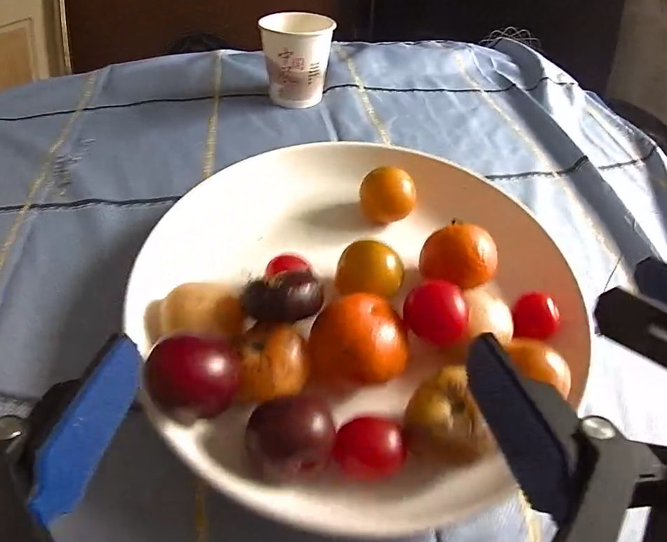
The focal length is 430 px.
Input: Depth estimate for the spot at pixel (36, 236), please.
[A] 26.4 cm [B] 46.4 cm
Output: [A]
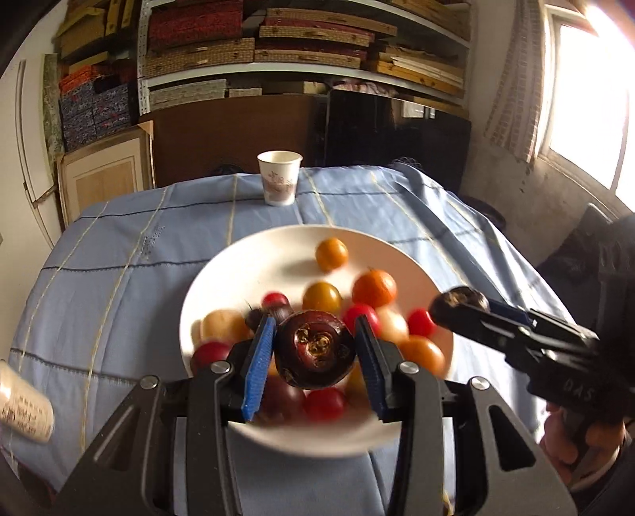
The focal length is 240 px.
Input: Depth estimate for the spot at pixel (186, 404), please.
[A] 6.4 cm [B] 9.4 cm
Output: [A]
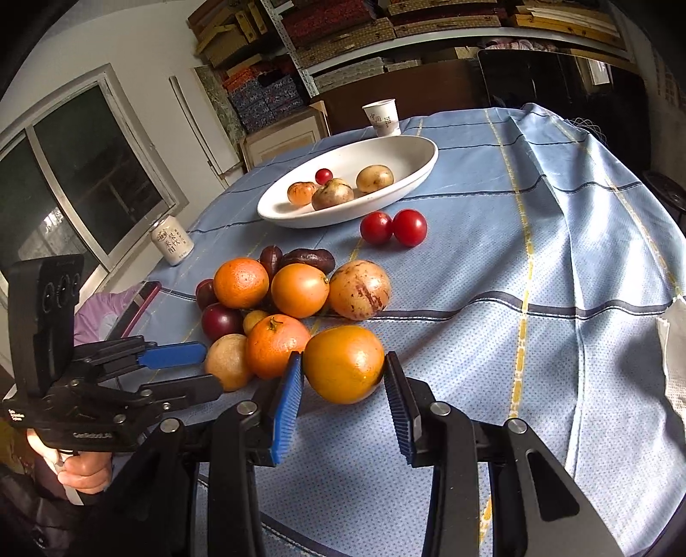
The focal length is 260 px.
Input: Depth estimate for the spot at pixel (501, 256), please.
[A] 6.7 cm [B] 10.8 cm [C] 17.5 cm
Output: [C]
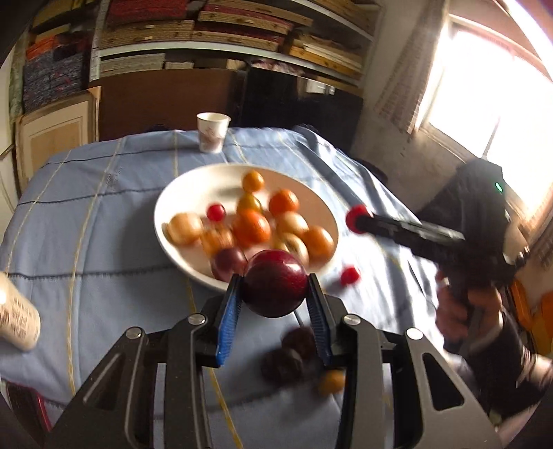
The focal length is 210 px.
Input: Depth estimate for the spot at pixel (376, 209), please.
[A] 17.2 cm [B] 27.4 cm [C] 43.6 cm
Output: [C]
